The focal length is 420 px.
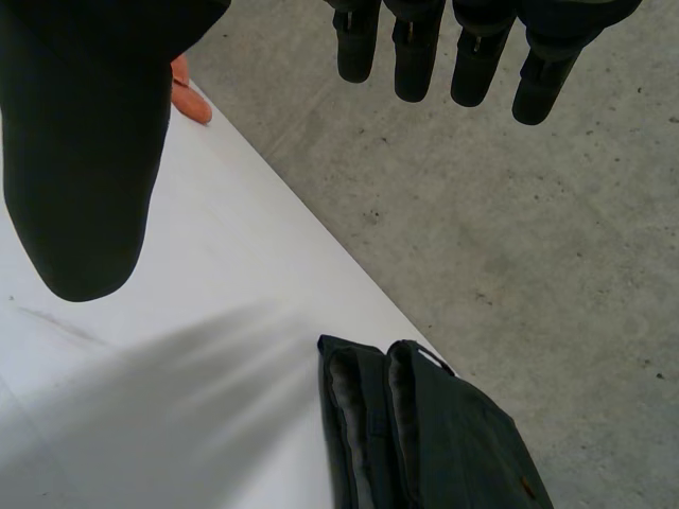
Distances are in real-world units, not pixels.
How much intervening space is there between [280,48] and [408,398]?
627 mm

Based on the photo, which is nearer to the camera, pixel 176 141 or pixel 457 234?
pixel 176 141

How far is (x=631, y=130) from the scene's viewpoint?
0.551 meters

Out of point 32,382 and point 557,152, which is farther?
point 557,152

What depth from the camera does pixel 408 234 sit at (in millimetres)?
658

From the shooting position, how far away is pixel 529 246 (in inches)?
23.71

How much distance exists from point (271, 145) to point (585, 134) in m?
0.481

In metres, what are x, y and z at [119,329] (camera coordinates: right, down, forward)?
(-0.118, 0.043, 0.227)

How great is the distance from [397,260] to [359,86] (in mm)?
284

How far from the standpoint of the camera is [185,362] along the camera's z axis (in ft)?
0.805

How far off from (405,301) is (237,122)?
16.89 inches

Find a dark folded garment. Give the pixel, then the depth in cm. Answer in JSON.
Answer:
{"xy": [434, 436], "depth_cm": 25.3}

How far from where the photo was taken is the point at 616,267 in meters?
0.568

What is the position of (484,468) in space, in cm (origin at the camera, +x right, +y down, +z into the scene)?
(9.4, 13.8, 26.3)

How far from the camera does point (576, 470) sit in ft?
1.987

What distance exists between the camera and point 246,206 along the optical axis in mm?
509

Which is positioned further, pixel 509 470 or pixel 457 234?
pixel 457 234

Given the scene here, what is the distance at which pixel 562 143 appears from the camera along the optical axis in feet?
1.899
